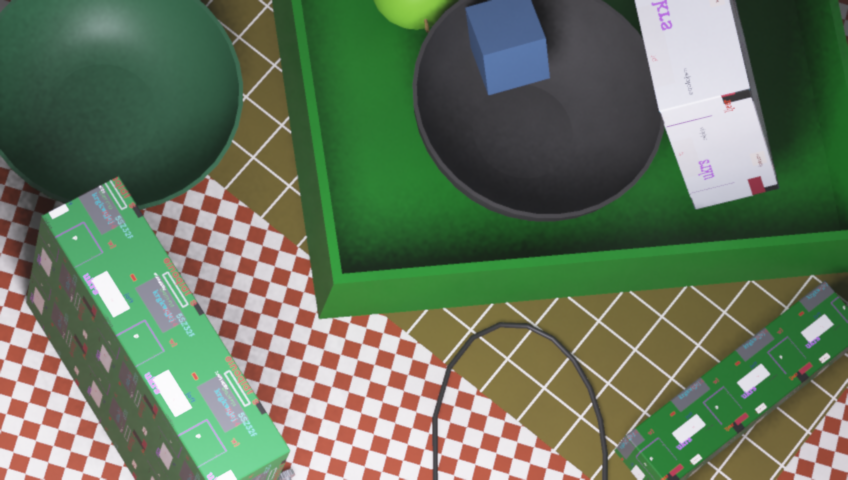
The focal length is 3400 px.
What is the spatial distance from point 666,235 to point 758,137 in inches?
5.51

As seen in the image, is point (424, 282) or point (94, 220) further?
point (424, 282)

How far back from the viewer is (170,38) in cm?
242.9

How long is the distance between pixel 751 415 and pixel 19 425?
0.510m

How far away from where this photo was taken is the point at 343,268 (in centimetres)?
240.8

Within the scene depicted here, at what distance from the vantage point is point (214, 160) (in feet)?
7.773

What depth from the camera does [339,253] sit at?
7.913 ft

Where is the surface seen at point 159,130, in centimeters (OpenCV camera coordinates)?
(-18.8, -7.8, 242.0)

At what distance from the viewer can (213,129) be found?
2402mm

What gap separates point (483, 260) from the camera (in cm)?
242.8

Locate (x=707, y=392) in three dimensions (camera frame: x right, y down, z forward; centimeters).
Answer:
(19.9, 10.7, 238.4)

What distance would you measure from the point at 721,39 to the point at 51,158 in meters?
0.481

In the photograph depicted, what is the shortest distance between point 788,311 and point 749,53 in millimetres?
218

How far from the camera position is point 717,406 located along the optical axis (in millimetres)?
2381

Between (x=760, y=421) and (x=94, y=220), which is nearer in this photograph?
(x=94, y=220)

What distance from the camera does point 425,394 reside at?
238.9 cm
